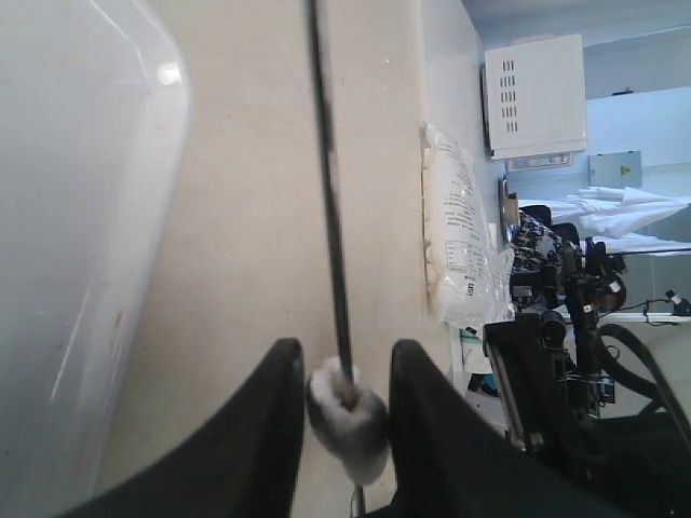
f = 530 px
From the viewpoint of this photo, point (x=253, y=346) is 28.8 cm away.
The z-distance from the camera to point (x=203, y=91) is 26.8 cm.
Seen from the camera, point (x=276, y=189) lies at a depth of 33.2 cm.
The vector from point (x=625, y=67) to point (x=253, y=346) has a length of 376.7 cm.
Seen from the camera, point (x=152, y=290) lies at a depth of 22.1 cm.
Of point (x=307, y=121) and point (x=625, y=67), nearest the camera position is point (x=307, y=121).
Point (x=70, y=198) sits 18.5 cm from the camera.
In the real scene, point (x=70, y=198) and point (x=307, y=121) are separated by 22.0 cm, point to point.
